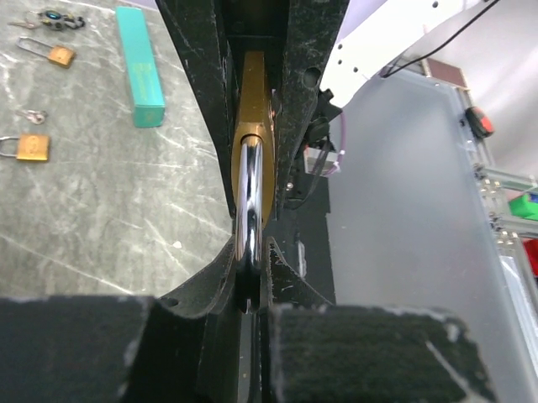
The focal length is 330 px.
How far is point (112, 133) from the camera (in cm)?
46.0
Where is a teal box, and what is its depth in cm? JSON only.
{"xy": [146, 92], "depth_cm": 44.9}
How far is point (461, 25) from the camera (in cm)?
76.0
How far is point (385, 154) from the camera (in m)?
0.636
